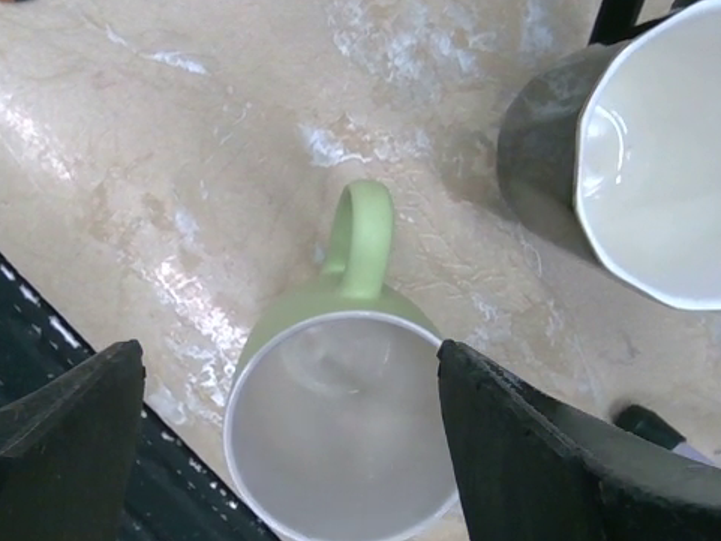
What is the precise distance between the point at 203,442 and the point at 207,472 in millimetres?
15

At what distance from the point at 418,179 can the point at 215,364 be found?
0.126 metres

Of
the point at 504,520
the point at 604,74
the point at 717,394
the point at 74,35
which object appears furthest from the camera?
the point at 717,394

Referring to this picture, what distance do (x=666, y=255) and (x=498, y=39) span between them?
0.125 m

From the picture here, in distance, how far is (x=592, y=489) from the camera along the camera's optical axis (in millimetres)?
77

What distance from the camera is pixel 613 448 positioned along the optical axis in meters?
0.088

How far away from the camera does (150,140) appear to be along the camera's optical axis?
27.5cm

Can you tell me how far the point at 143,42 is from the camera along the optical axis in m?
0.267

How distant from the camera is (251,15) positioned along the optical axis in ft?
0.882

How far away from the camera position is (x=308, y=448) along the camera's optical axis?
0.792 feet

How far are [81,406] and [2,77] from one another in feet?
0.717

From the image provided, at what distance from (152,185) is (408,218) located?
11.4cm

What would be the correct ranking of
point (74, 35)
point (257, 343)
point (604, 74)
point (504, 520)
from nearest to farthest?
1. point (504, 520)
2. point (604, 74)
3. point (257, 343)
4. point (74, 35)

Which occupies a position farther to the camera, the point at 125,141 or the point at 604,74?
the point at 125,141

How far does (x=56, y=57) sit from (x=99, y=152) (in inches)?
1.68

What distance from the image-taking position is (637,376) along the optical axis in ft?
1.048

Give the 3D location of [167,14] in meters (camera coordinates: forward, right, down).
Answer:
(0.265, -0.081, -0.107)

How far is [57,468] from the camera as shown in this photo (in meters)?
0.092

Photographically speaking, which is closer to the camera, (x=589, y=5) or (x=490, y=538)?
(x=490, y=538)

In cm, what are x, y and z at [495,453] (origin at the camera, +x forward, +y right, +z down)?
(11.2, 2.2, 3.1)

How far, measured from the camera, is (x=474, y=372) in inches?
5.11

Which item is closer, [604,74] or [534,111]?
[604,74]

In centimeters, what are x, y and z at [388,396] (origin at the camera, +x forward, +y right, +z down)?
(30.3, 1.2, 5.8)
